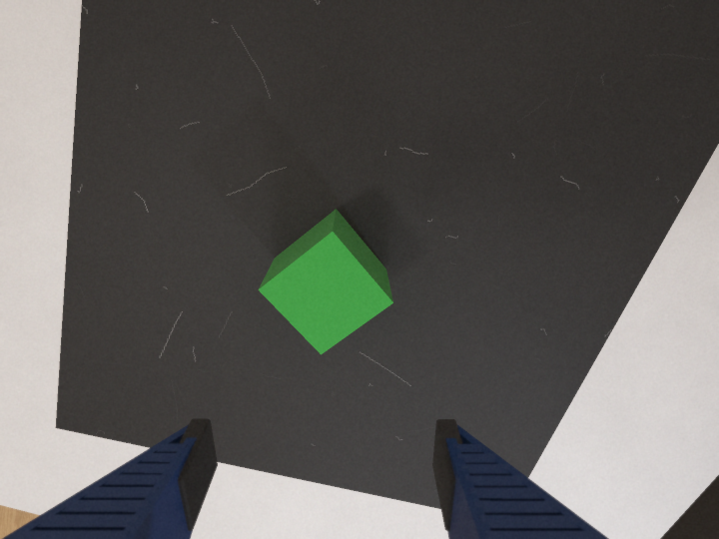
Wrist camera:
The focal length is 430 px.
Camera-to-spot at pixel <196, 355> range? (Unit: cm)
About 29.9 centimeters
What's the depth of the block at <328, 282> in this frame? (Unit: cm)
About 22.6 centimeters
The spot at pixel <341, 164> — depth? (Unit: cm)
About 25.4 centimeters
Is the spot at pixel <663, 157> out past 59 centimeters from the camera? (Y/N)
N
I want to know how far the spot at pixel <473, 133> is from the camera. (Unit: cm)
About 24.9 centimeters
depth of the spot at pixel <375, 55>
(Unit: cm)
About 23.4 centimeters
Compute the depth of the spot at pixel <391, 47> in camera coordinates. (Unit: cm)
About 23.3 centimeters
